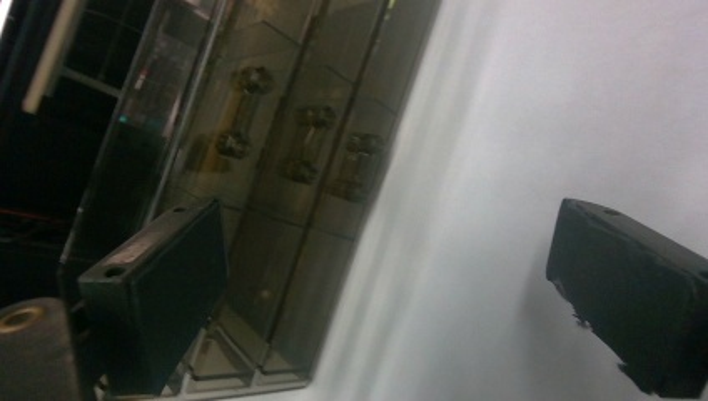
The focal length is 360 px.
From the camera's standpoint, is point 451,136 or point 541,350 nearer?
point 541,350

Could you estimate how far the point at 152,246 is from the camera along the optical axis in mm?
68

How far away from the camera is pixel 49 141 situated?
100.6 cm

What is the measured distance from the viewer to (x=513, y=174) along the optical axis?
0.487ft

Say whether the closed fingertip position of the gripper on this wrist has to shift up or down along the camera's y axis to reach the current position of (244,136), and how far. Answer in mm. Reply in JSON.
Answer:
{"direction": "up", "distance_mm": 31}

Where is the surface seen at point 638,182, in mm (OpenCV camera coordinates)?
(94, -6, 119)

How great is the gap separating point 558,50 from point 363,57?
84mm

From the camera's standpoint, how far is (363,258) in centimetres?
19.2

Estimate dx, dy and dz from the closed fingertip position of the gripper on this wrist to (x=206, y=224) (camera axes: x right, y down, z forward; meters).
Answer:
(-0.044, -0.002, -0.030)

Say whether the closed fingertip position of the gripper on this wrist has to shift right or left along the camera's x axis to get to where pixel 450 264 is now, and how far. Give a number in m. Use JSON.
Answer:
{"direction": "right", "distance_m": 0.032}

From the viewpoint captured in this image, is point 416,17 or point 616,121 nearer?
point 616,121

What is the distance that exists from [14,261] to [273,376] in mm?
1095

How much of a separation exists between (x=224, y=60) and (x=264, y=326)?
0.12 meters

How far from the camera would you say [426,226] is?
171 millimetres

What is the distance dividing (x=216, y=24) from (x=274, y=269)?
0.10 m

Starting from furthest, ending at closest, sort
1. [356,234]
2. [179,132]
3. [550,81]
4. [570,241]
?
[356,234] > [550,81] > [179,132] > [570,241]

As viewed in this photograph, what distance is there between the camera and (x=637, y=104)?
0.12m

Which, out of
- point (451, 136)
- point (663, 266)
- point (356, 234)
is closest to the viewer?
point (663, 266)

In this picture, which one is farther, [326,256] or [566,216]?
[326,256]

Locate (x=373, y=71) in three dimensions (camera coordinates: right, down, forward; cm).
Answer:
(0.9, -6.4, 17.7)

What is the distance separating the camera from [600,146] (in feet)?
0.42

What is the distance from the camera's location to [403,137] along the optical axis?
19.4cm

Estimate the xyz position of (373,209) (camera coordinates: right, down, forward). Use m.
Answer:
(0.010, 0.005, 0.196)

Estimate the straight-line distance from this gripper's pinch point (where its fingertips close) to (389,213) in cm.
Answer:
7.4

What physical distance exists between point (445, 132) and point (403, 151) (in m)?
0.03

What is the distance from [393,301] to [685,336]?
122mm

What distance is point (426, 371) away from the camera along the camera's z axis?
6.03 inches
